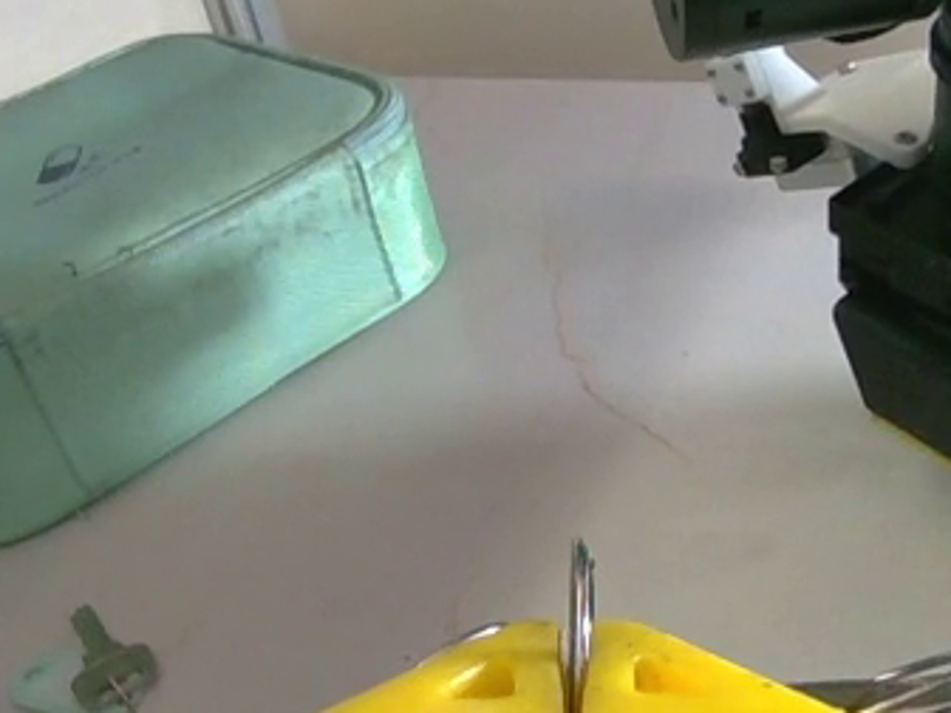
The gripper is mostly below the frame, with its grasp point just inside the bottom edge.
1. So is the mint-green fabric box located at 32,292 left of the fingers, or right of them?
Left
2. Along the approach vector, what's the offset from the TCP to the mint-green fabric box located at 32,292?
286 millimetres
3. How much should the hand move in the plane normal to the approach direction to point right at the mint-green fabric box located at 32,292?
194 millimetres left; 109 millimetres down
